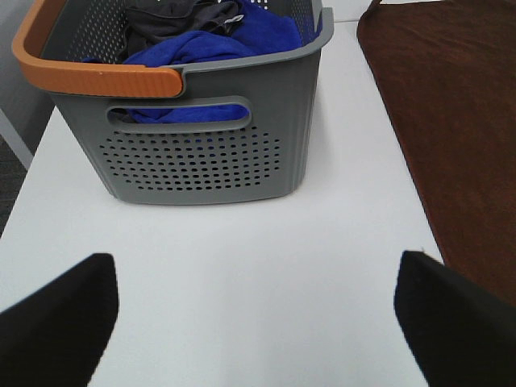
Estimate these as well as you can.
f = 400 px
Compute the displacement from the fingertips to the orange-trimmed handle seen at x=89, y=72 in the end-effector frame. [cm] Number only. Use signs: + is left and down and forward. (12.2, -3.8, 21.0)
